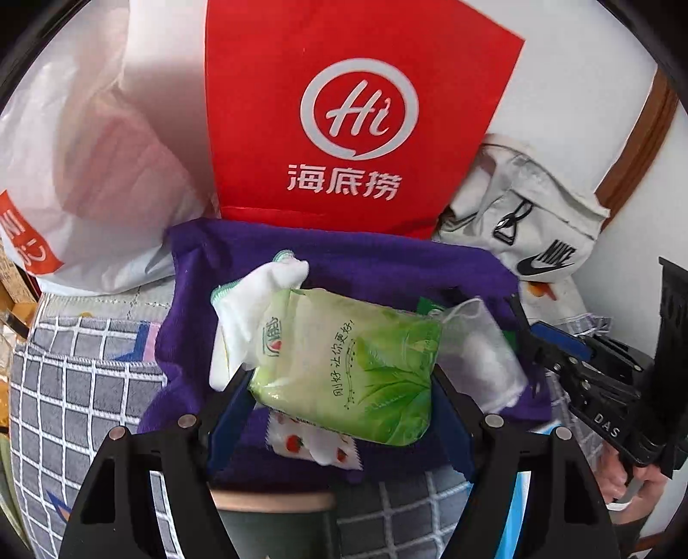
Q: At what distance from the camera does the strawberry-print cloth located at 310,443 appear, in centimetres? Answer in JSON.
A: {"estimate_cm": 14.1}
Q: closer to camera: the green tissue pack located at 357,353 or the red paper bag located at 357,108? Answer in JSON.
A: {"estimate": "green tissue pack"}
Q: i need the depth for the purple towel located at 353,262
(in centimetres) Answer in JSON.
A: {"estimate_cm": 26.6}
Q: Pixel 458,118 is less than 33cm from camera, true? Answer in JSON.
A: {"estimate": true}
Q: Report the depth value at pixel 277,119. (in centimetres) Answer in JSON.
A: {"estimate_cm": 15.4}
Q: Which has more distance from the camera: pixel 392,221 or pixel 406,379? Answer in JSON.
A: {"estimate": "pixel 392,221"}
